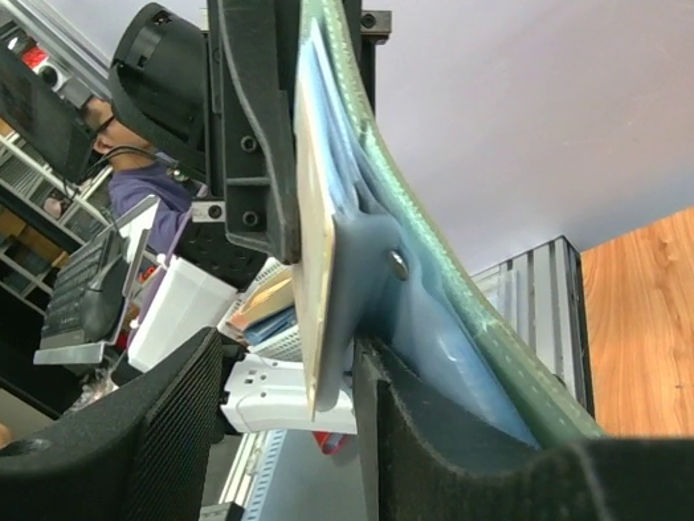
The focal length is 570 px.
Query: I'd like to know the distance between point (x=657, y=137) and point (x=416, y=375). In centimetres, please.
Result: My estimate is 60.2 centimetres.
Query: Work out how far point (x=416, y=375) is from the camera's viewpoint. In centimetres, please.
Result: About 11.4 centimetres.
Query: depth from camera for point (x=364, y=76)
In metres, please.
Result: 0.239 metres or so.
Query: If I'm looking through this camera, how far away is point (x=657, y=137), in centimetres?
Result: Somewhere near 61.0 centimetres.
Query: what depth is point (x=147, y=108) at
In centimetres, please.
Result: I'd estimate 30.4 centimetres.
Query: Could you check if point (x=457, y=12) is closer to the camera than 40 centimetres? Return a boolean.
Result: false
